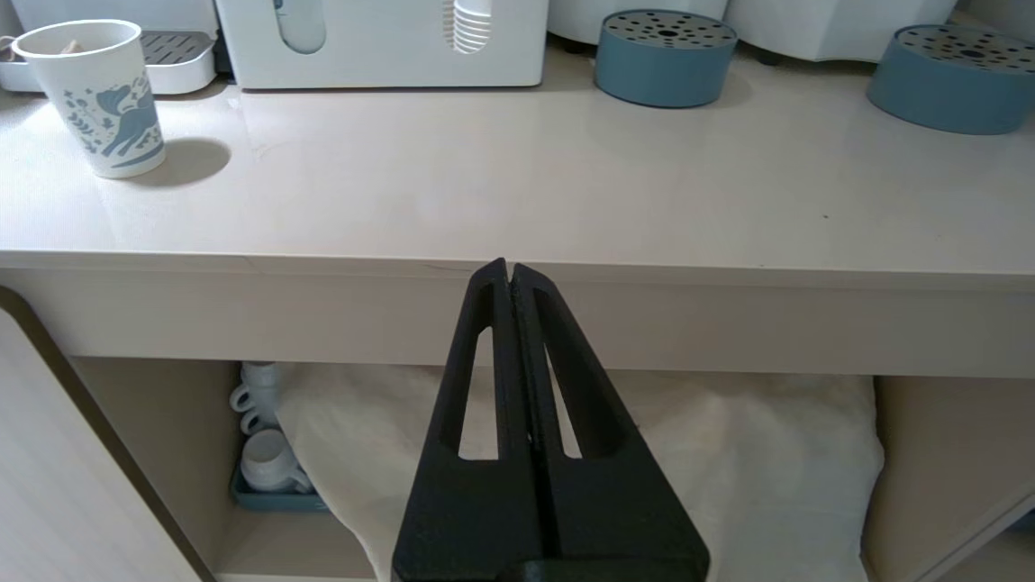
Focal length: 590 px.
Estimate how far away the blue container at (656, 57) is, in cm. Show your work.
True size ≈ 11.0 cm
Endpoints: (598, 49), (728, 67)
Size in pixels = √((728 - 598)² + (67 - 49)²) = 131 px
Depth = focal length × true size / size in pixels = 590 × 11.0 / 131 = 49.5 cm
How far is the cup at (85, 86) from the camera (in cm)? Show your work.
True size ≈ 10.3 cm
Endpoints: (72, 21), (104, 177)
Size in pixels = √((104 - 72)² + (177 - 21)²) = 159 px
Depth = focal length × true size / size in pixels = 590 × 10.3 / 159 = 38.2 cm
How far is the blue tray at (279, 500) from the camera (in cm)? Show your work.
True size ≈ 10.8 cm
Endpoints: (231, 483), (312, 512)
Size in pixels = √((312 - 231)² + (512 - 483)²) = 86 px
Depth = focal length × true size / size in pixels = 590 × 10.8 / 86 = 74.1 cm
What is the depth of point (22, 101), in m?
0.511
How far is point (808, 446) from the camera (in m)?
0.645
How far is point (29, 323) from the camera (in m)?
0.394
